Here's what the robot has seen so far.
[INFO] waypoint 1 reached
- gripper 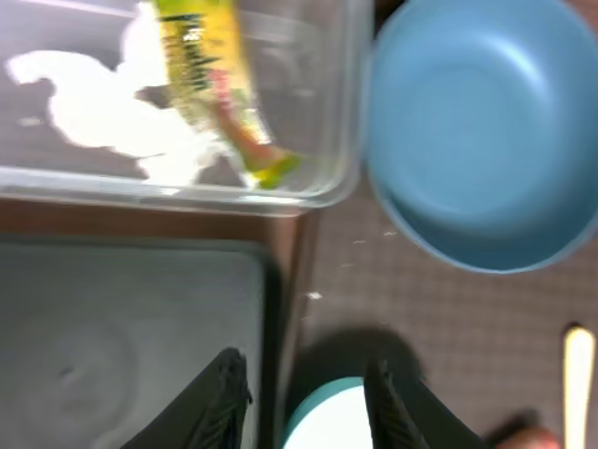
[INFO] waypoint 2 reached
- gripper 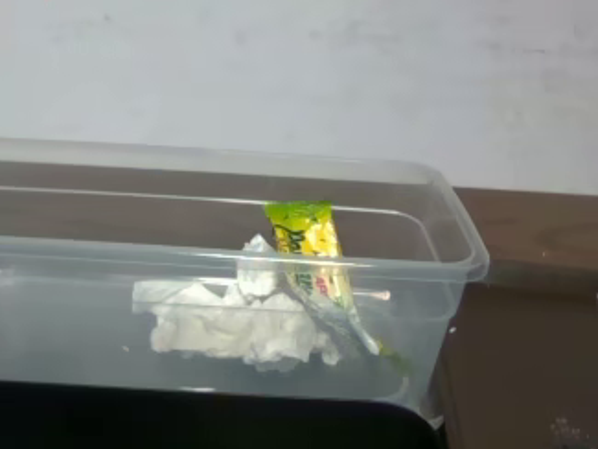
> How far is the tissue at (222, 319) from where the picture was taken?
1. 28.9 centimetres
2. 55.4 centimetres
1
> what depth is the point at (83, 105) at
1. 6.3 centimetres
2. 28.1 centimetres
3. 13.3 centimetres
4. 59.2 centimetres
4
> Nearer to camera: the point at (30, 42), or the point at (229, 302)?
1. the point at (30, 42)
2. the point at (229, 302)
2
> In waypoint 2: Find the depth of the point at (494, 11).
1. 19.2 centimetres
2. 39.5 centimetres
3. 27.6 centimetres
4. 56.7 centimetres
4
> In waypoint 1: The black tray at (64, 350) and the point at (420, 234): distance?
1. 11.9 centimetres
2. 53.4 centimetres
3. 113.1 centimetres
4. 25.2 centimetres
4
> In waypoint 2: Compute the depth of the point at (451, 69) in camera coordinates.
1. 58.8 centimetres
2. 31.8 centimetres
1
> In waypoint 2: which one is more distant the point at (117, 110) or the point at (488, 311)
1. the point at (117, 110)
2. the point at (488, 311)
1
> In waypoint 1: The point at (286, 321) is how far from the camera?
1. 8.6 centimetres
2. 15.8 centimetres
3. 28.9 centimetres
3
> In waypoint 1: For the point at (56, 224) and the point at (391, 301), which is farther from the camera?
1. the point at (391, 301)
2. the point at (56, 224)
1
